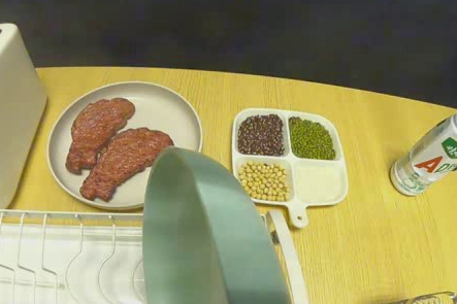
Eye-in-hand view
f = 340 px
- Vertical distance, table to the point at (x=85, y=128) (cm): 2.5
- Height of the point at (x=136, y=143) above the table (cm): 2.4
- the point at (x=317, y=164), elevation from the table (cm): 1.9
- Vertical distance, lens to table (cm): 37.5
